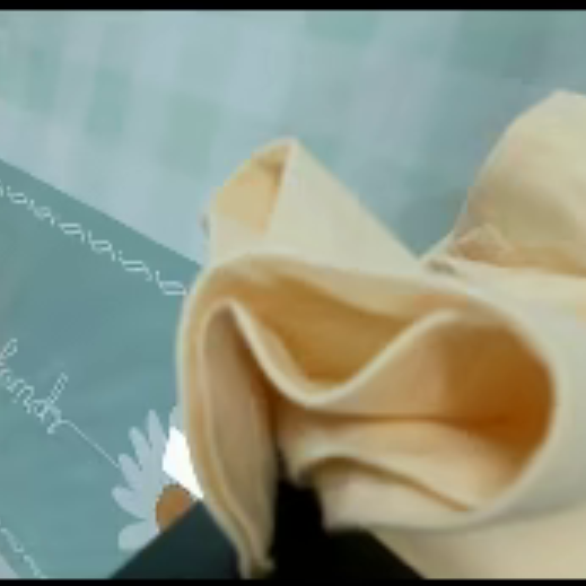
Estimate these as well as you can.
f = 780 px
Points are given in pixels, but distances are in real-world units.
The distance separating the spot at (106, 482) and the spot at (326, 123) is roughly 266 mm.
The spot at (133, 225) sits 451 mm from the camera.
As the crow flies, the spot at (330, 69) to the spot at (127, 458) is 256 mm.
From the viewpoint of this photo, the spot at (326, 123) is 353 mm away.
